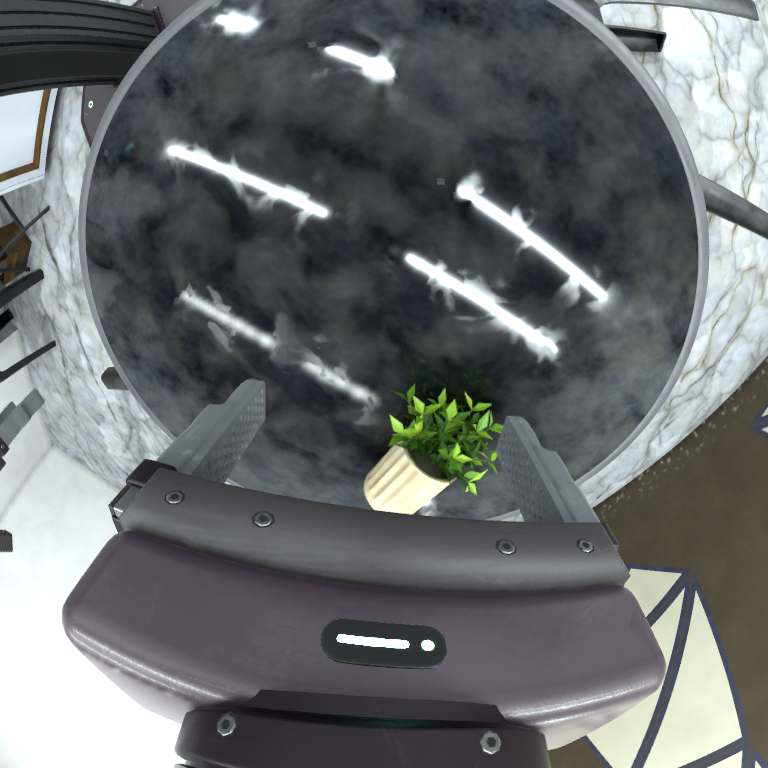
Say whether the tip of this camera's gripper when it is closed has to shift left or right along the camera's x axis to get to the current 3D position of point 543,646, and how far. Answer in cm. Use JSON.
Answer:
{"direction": "right", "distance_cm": 2.6}

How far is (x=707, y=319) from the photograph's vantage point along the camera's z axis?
878 mm

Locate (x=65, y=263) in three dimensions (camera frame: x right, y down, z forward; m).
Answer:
(-1.348, -0.510, 1.048)

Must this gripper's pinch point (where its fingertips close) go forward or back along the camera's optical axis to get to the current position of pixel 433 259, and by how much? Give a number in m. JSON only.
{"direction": "forward", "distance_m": 0.064}

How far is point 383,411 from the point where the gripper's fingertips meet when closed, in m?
0.15

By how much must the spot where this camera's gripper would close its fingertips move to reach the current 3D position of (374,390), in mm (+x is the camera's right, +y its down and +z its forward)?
(-8, -10, 139)

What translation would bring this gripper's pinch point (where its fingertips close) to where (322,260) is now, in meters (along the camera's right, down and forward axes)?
(-0.043, -0.101, 0.074)

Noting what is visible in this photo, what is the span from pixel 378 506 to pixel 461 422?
11.9 centimetres

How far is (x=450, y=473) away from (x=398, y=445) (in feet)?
0.18

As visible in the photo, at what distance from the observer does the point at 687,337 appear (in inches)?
8.86

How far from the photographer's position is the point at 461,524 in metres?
0.07

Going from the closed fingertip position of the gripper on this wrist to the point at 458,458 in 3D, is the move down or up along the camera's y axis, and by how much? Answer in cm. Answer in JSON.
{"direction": "down", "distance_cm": 4.1}

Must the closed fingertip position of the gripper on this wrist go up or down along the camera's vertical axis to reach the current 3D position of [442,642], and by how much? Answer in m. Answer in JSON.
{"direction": "down", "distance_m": 0.024}

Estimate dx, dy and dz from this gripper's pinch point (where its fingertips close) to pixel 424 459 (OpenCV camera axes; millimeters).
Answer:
(33, 46, 126)

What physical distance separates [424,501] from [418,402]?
0.322 ft

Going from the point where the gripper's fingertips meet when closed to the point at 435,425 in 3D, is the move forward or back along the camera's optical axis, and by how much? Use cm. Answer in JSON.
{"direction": "forward", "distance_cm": 12.2}

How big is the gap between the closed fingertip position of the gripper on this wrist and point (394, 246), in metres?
0.12

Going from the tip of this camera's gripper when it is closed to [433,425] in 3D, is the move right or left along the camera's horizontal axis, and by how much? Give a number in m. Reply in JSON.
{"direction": "right", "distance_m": 0.037}

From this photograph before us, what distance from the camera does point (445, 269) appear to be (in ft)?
0.76

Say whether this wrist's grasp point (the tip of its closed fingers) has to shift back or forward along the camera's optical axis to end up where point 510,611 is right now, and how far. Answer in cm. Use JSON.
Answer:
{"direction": "back", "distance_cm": 11.1}
